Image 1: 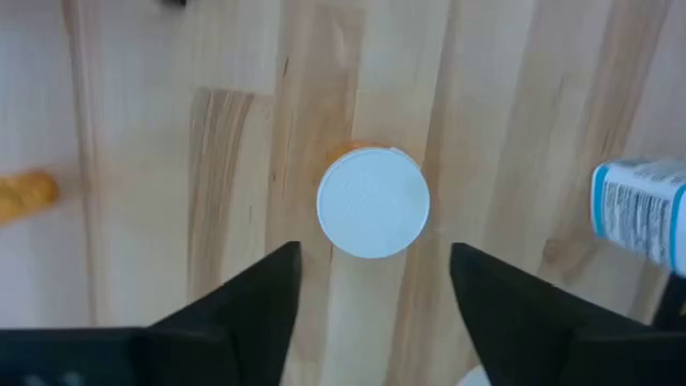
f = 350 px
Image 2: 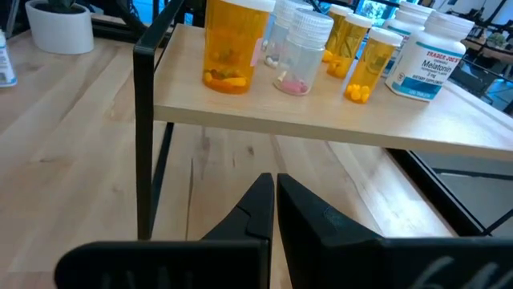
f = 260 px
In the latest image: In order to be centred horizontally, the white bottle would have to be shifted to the left.
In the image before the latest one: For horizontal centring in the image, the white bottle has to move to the left.
